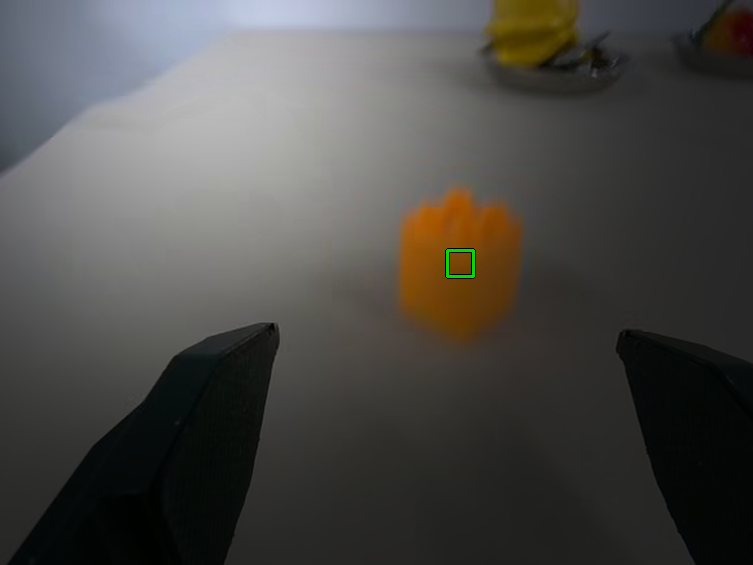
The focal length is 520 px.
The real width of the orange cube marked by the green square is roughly 5 centimetres.
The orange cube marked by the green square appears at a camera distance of 19 centimetres.
